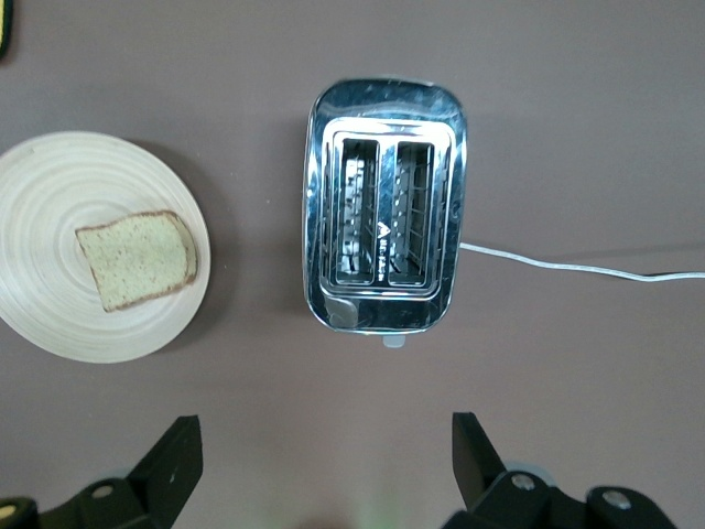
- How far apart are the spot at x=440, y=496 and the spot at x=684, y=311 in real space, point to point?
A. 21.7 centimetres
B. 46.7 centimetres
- B
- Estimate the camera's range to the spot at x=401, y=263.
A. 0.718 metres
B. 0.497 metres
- B
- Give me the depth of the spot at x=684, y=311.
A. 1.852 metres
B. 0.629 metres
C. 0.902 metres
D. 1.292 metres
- B
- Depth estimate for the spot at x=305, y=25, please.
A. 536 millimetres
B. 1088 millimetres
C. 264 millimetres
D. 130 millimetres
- A
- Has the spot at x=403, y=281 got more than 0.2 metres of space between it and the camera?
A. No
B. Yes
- B
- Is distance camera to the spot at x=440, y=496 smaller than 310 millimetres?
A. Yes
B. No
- B
